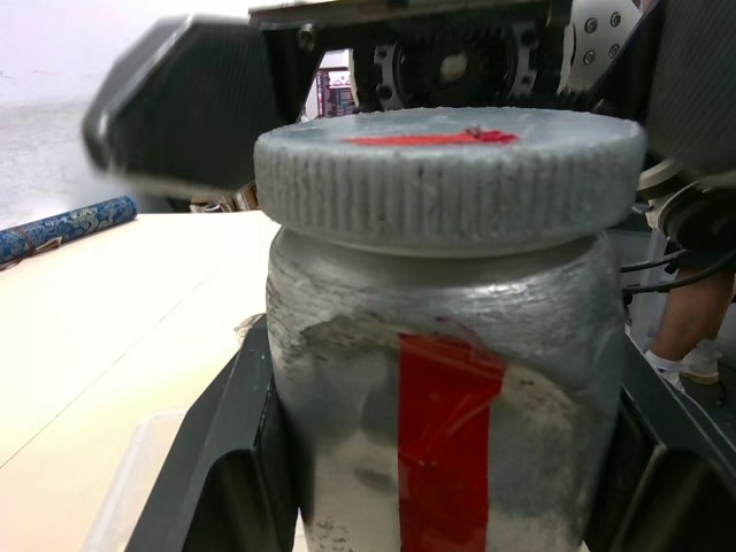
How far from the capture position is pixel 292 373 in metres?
0.061

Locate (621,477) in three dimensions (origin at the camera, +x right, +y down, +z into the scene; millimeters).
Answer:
(34, 28, 61)

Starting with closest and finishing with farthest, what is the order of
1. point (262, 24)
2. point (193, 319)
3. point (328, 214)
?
point (328, 214), point (262, 24), point (193, 319)

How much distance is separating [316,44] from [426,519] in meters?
0.095

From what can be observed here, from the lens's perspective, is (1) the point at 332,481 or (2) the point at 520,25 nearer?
(1) the point at 332,481

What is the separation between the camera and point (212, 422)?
0.203 ft

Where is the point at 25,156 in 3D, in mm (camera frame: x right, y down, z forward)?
(-639, -214, 804)

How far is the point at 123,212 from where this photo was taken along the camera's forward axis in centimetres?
86.7

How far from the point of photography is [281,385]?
6.4 centimetres

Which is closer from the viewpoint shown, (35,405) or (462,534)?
(462,534)

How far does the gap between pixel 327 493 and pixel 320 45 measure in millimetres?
91

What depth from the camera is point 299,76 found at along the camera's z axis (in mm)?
101

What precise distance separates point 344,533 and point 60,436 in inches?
12.91

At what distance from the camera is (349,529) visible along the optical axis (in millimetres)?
66

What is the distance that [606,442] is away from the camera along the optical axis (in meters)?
0.062

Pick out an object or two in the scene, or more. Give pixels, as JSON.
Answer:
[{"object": "box", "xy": [132, 484]}]

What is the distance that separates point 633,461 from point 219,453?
0.177 feet

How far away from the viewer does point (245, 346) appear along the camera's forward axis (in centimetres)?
7.5
